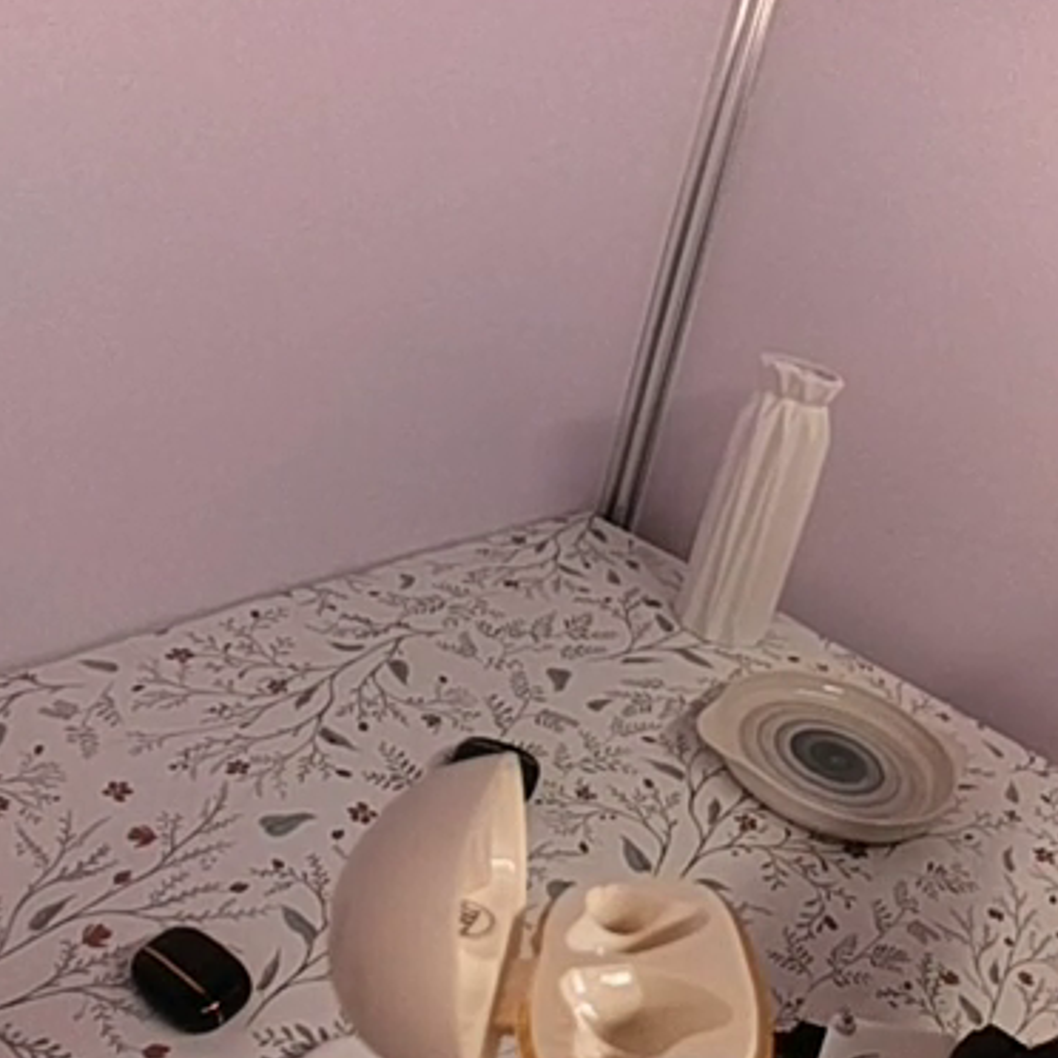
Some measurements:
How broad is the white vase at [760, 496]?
81 mm.

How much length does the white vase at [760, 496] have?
243 mm.

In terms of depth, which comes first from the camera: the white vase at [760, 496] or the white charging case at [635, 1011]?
The white charging case.

